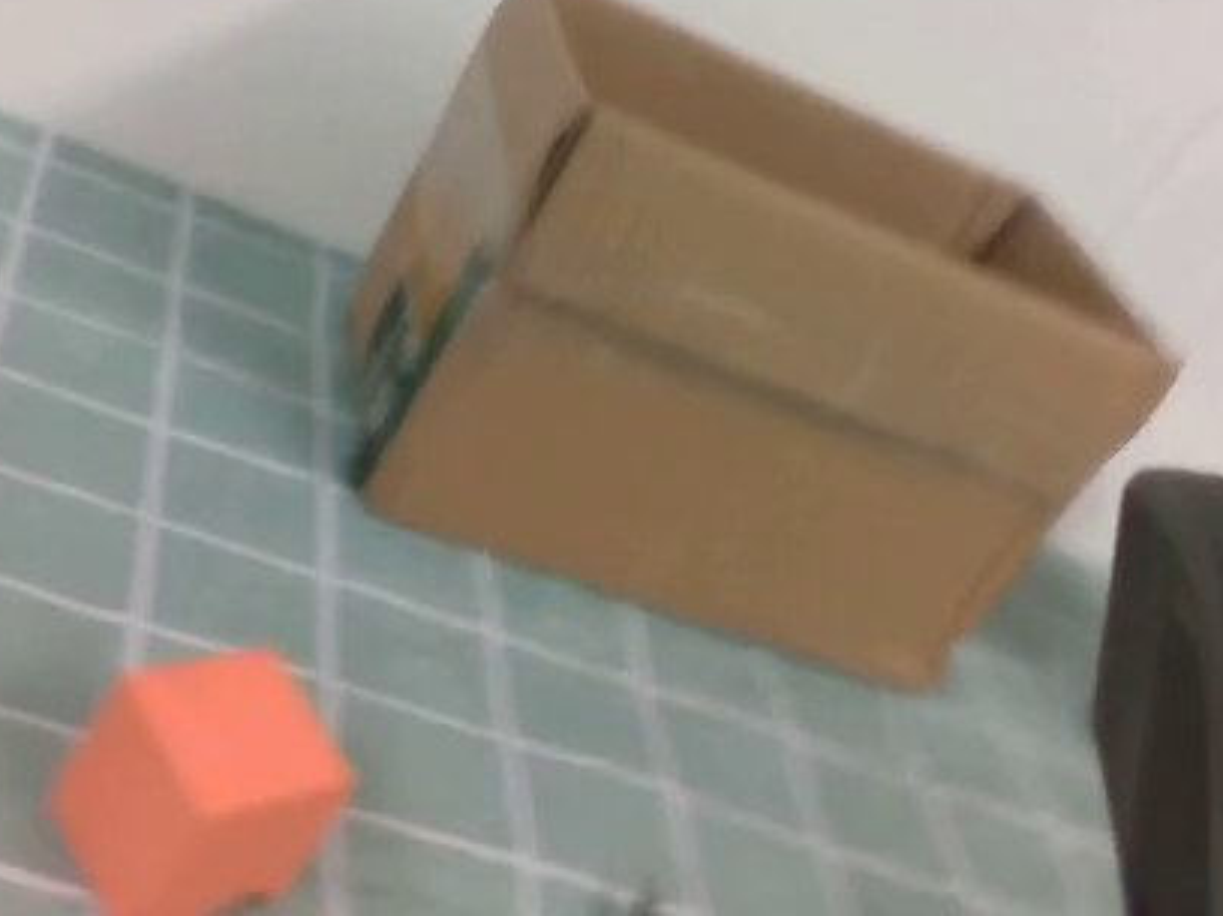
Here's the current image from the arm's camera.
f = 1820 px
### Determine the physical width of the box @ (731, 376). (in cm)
21.9 cm.

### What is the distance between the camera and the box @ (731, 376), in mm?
493 mm.

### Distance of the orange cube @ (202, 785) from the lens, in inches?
13.0 in.

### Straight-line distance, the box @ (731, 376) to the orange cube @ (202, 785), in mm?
205 mm.

